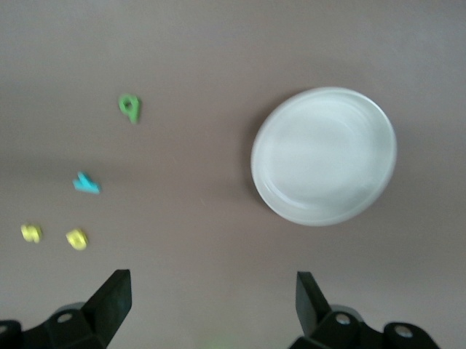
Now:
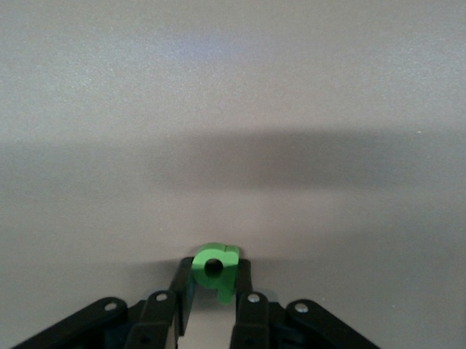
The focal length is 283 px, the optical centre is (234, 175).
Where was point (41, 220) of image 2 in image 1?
[57, 76]
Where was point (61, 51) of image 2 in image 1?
out of view
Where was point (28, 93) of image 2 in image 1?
[53, 16]
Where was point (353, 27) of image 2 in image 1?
[191, 10]
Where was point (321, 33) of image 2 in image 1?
[178, 11]
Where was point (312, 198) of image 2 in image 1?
[173, 81]
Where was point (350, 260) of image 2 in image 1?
[188, 111]
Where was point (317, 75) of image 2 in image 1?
[177, 28]
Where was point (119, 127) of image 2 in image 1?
[94, 38]
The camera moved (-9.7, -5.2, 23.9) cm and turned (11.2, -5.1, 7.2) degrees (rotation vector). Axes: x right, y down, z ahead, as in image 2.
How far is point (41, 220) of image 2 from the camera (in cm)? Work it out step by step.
In image 1: (57, 76)
Lens distortion: small
Without the rotation = (57, 76) rotated by (-11.2, 5.1, -7.2) degrees = (90, 157)
Parallax in y = 157 − 220 = -63 px
Pixels from centre = 157 − 175 = -18 px
Depth = (focal length × move down − pixels from centre × move ahead) / parallax = (283 × (-5.2) − (-18) × 23.9) / (-63) = (-1471.6 − (-430.2)) / (-63) = -1041.4 / (-63) = 16.5 cm
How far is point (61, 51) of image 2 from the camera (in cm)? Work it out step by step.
In image 1: out of view, so can't triangulate
Estimated depth ≈ 13.9 cm
